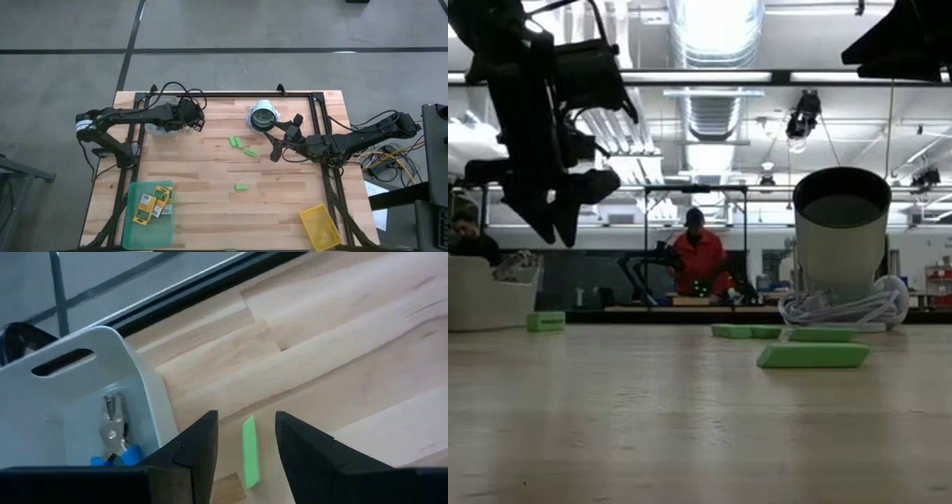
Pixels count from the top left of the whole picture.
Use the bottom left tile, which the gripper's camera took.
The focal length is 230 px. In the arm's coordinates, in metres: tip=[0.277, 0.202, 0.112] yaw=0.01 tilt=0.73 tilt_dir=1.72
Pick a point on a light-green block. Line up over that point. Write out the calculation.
Light-green block: at (250, 451)
Going straight down, the gripper lands at: (251, 441)
Gap right in the picture ≈ -0.001 m
Gap up in the picture ≈ -0.009 m
Picture right, in the arm's axes = (cos(yaw), sin(yaw)) = (cos(0.01), sin(0.01)) = (1.000, 0.010)
Picture up, in the arm's axes = (-sin(yaw), cos(yaw)) = (-0.010, 1.000)
Move = gap right × picture right + gap up × picture up = -0.001 × (1.000, 0.010) + (-0.009) × (-0.010, 1.000) = (-0.001, -0.009) m
New position = tip + move = (0.277, 0.202) + (-0.001, -0.009) = (0.276, 0.193) m
Length of the move = √((-0.001)² + (-0.009)²) = 0.009 m
Lined up to begin with (within 0.02 m)? 0.009 < 0.02, so yes
